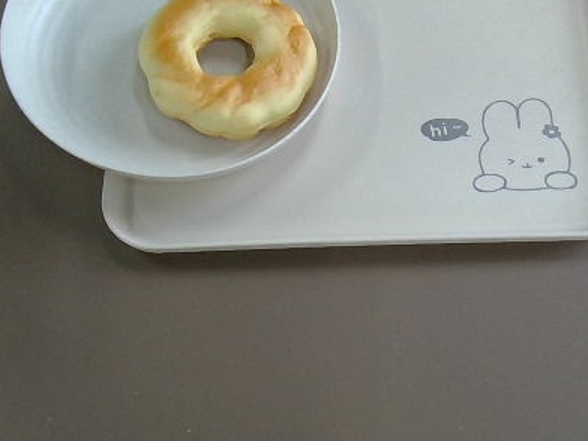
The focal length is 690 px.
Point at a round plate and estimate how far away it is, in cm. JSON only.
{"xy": [75, 17], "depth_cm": 43.5}
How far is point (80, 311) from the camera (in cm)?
39.7
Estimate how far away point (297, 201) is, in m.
0.409
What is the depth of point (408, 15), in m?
0.448
